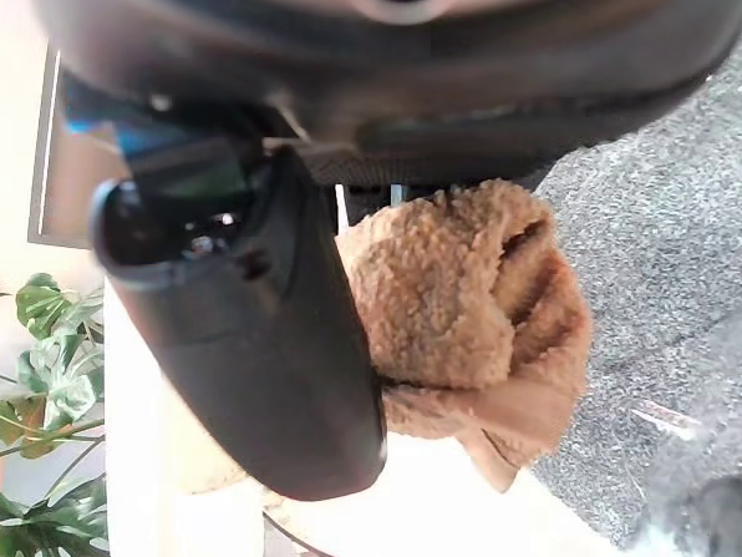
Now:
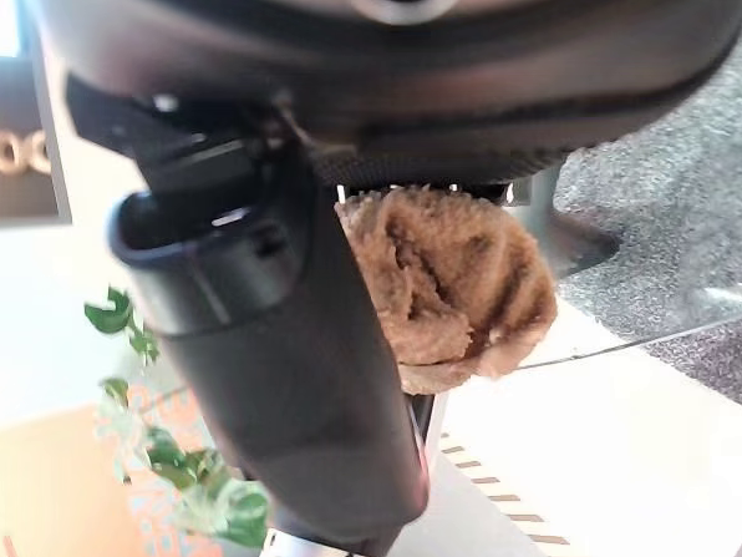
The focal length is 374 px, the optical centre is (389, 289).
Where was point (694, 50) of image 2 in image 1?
on the gripper
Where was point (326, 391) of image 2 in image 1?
on the gripper
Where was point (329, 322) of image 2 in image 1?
on the gripper
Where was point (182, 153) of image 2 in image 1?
on the gripper
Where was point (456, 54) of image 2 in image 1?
on the gripper
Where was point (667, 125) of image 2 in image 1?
[595, 247]
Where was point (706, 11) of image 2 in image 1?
on the gripper
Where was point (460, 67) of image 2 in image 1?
on the gripper
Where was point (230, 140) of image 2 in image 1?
on the gripper
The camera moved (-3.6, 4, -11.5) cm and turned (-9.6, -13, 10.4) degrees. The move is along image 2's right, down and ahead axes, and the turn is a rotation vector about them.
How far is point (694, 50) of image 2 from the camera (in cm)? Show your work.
Same point in image 1: it moves with the camera, so can't triangulate
Depth ≈ 4.6 cm
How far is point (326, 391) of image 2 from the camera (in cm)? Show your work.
Same point in image 1: it moves with the camera, so can't triangulate
Depth ≈ 6.8 cm
